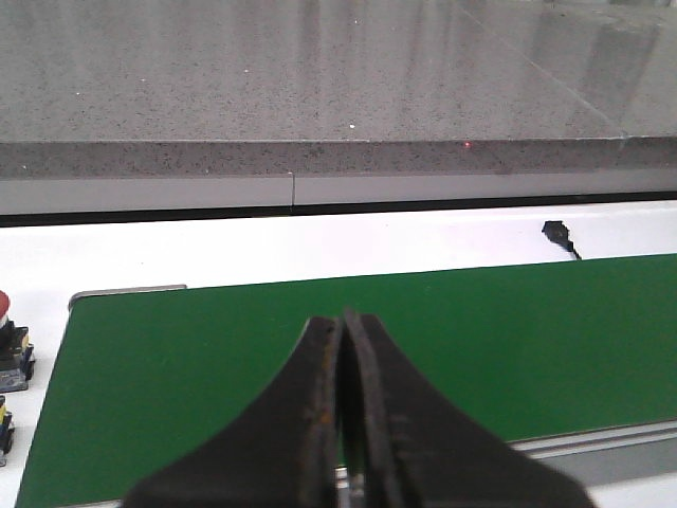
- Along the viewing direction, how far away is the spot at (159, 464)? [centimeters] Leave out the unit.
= 28.3
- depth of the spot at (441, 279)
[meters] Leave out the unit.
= 0.420
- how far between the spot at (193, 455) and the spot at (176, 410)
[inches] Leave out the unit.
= 10.7
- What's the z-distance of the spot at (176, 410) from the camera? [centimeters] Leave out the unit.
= 30.9
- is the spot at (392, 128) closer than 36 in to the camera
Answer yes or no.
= yes
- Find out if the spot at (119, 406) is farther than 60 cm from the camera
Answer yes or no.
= no
